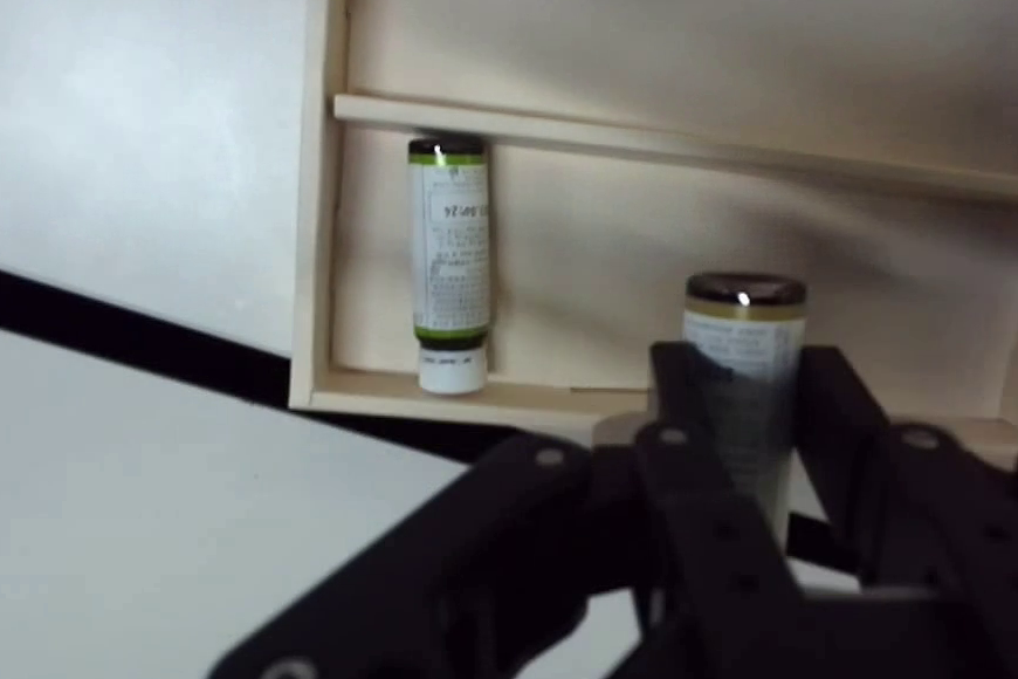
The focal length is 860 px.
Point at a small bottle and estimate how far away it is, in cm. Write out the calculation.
Pixel: (447, 158)
Opposite edges: (447, 137), (455, 393)
Apparent size = √((455 − 447)² + (393 − 137)²) = 256 px
Actual size ≈ 8.1 cm
Depth = focal length × actual size ÷ apparent size = 860 × 8.1 ÷ 256 = 27.2 cm
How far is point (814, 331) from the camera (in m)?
0.307
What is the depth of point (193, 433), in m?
0.288
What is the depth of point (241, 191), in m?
0.272
